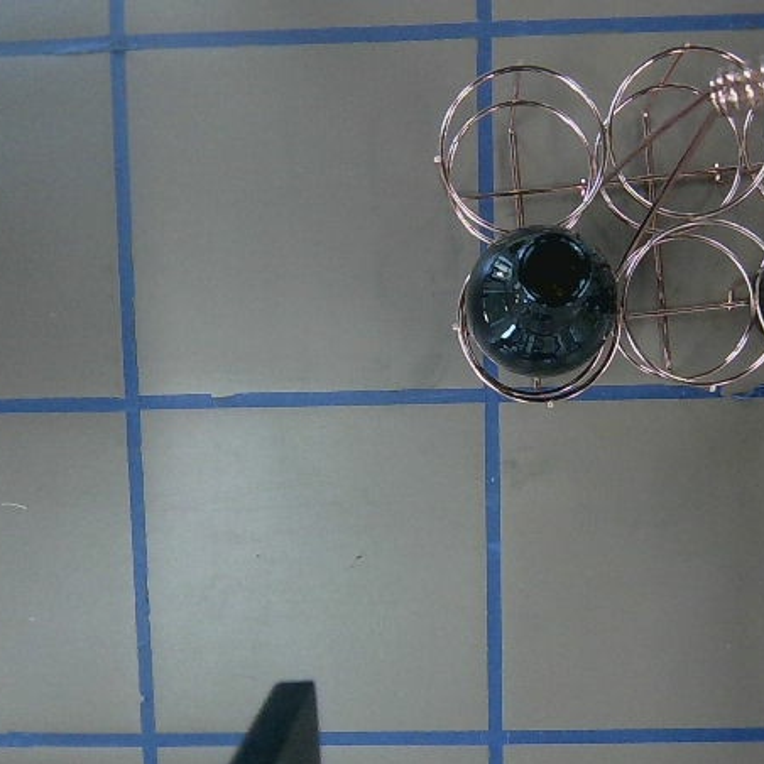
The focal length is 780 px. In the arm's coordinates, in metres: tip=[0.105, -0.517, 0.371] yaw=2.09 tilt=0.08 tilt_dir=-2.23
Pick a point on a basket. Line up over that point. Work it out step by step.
Basket: at (692, 152)
Spot straight below the gripper: (529, 481)
Offset right in the image ~ 0.108 m
Offset up in the image ~ 0.216 m
Image right, in the arm's axes = (cos(yaw), sin(yaw)) = (cos(2.09), sin(2.09)) = (-0.496, 0.868)
Image up, in the arm's axes = (-sin(yaw), cos(yaw)) = (-0.868, -0.496)
Move = offset right * image right + offset up * image up = 0.108 * (-0.496, 0.868) + 0.216 * (-0.868, -0.496) = (-0.241, -0.013) m
Goal = tip + move = (0.105, -0.517) + (-0.241, -0.013) = (-0.136, -0.530) m
Length of the move = sqrt((-0.241)**2 + (-0.013)**2) = 0.241 m
Lined up already (within 0.02 m)? 0.241 >= 0.02, so no
